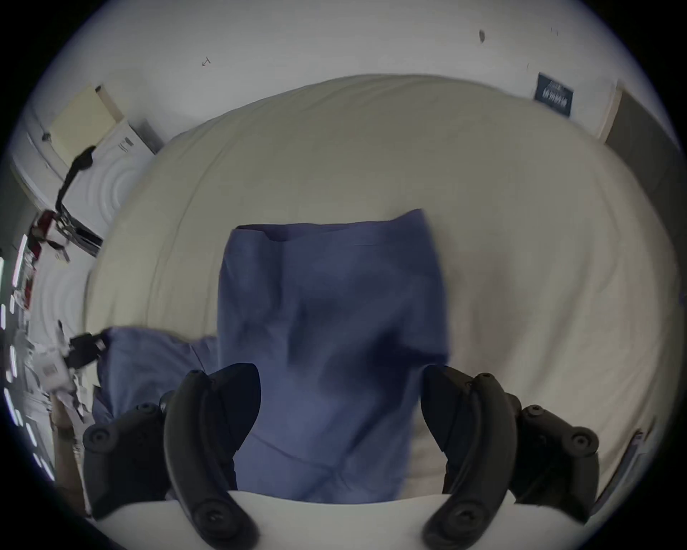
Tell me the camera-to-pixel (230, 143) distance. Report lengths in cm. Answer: 32.6 cm
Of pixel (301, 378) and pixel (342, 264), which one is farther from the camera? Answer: pixel (342, 264)
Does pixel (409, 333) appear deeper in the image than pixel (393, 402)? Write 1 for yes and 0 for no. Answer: 1
